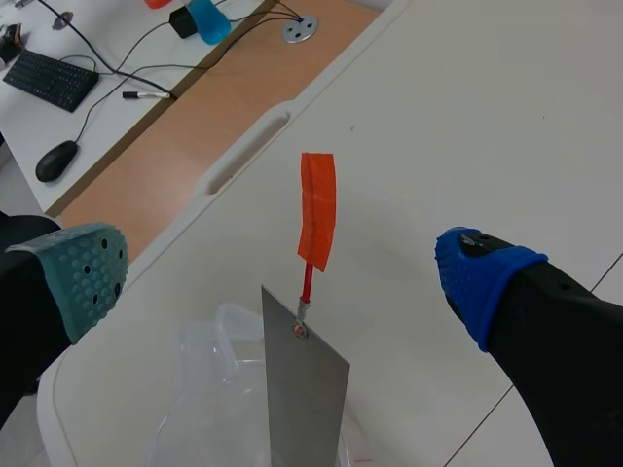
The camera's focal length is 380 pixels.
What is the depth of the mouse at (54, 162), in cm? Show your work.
Real size ≈ 10.8 cm
Opposite edges: (38, 179), (75, 142)
Size in pixels = √((75 − 38)² + (179 − 142)²) = 52 px
Depth = focal length × real size ÷ size in pixels = 380 × 10.8 ÷ 52 = 78.9 cm
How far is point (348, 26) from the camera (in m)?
0.713
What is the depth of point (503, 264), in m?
0.085
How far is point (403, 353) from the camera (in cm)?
24.0
